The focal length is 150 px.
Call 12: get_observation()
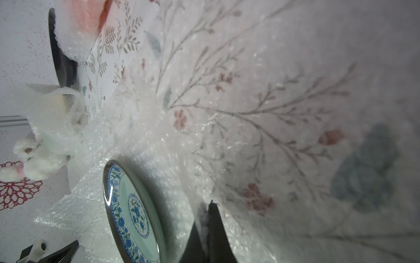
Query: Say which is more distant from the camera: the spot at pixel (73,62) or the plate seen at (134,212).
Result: The spot at pixel (73,62).
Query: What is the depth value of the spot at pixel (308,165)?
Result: 6.8 cm.
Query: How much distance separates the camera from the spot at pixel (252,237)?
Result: 9.3 cm.
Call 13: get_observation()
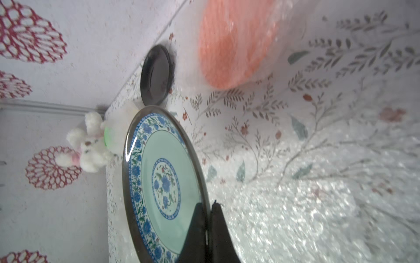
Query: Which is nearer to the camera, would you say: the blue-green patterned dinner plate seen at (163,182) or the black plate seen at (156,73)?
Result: The blue-green patterned dinner plate.
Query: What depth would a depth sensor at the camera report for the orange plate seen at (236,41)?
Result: 19.6 cm.
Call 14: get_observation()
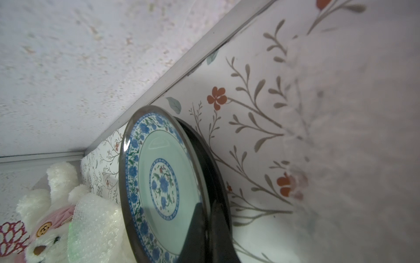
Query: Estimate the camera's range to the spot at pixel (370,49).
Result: 6.5 cm.
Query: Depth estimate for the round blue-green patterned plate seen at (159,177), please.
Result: 17.1 cm.
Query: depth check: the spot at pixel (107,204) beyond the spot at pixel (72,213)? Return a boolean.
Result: False
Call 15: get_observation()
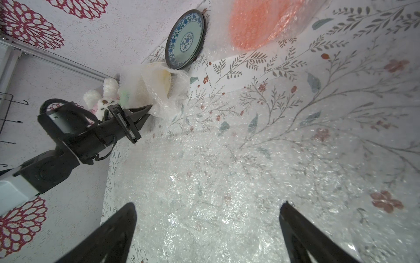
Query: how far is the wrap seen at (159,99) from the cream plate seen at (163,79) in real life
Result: 5.3 cm.
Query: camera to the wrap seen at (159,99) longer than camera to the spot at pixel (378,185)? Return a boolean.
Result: True
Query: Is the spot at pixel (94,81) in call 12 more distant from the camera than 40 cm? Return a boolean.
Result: False
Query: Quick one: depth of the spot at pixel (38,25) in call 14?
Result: 12.5 cm.
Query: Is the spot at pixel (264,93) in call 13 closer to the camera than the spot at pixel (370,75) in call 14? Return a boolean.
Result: False
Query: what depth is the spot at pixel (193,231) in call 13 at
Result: 7.0 cm.
